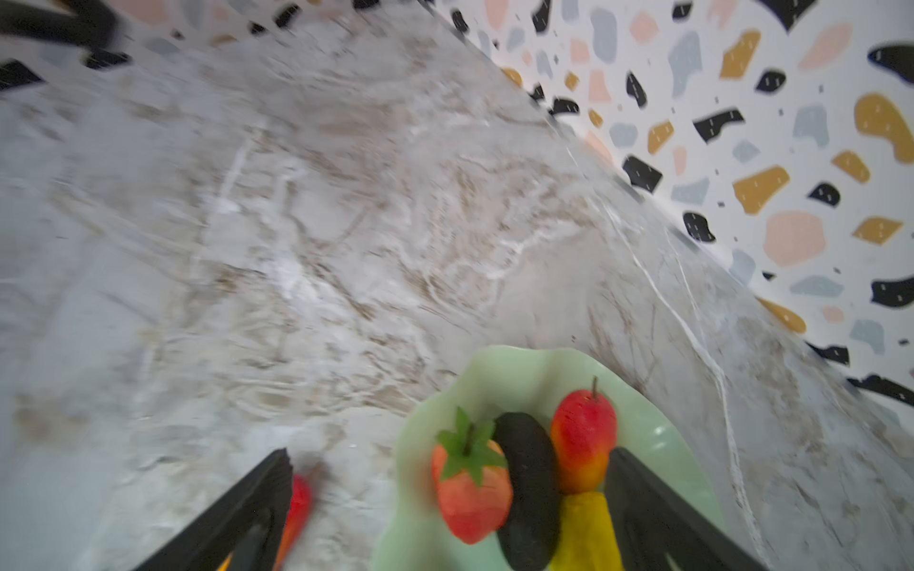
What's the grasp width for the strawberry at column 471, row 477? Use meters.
0.045
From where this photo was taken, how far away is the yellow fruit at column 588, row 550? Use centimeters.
19.2
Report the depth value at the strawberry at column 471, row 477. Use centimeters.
18.7
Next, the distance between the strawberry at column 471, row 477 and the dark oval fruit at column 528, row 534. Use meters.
0.059
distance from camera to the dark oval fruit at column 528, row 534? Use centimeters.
20.3
